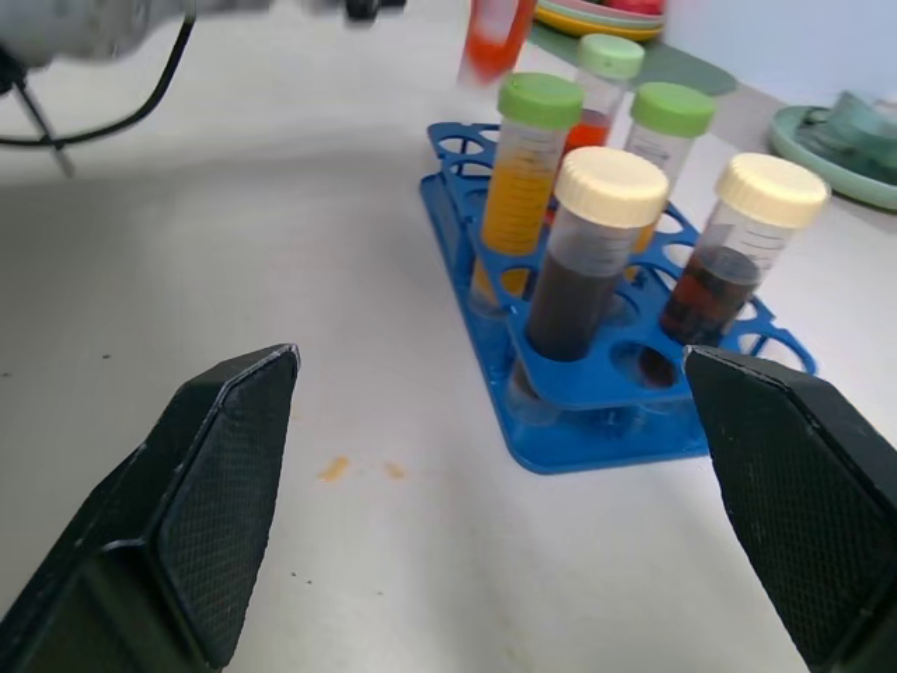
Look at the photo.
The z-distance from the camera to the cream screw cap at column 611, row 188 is 170 millimeters.
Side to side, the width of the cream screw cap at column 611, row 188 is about 35 millimeters.
